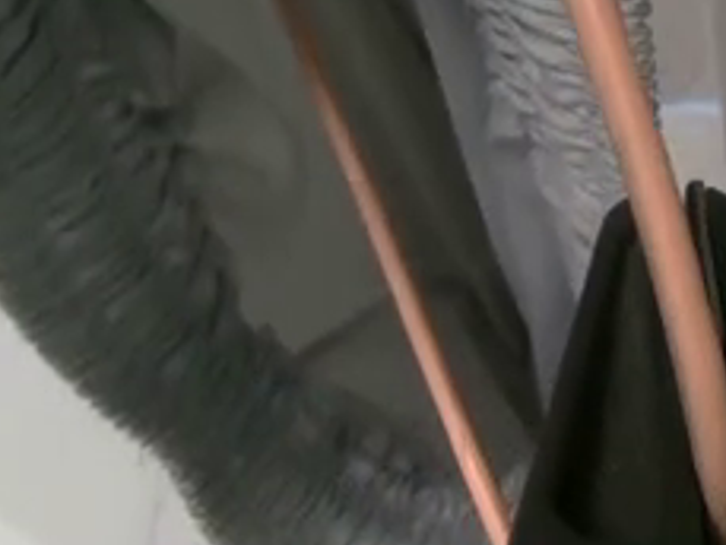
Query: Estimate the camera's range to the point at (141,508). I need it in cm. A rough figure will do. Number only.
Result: 148
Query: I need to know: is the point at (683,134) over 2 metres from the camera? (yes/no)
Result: no
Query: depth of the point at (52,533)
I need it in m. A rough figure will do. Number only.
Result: 1.49
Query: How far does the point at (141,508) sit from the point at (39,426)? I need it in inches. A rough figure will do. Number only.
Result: 10
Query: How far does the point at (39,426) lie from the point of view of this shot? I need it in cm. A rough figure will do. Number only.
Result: 163
